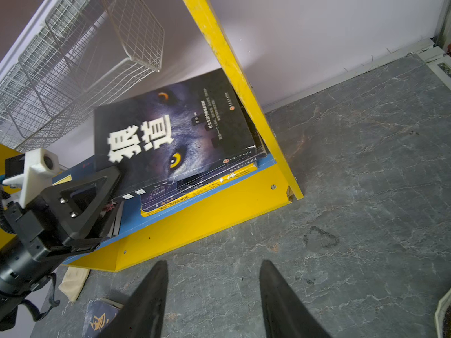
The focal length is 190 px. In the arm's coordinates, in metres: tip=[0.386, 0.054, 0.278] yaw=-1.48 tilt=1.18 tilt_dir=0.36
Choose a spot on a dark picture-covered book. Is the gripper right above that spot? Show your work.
Dark picture-covered book: at (169, 134)
Where the gripper would land: (307, 296)
Gap right in the image ≈ -0.091 m
Gap up in the image ≈ 0.169 m
Image right, in the arm's axes = (cos(yaw), sin(yaw)) = (cos(-1.48), sin(-1.48)) = (0.091, -0.996)
Image up, in the arm's axes = (-sin(yaw), cos(yaw)) = (0.996, 0.091)
Move = gap right × image right + gap up × image up = -0.091 × (0.091, -0.996) + 0.169 × (0.996, 0.091) = (0.160, 0.106) m
Goal = tip + move = (0.386, 0.054) + (0.160, 0.106) = (0.546, 0.160) m
Length of the move = √(0.160² + 0.106²) = 0.192 m
Lined up (within 0.02 m)? 0.192 ≥ 0.02, so no
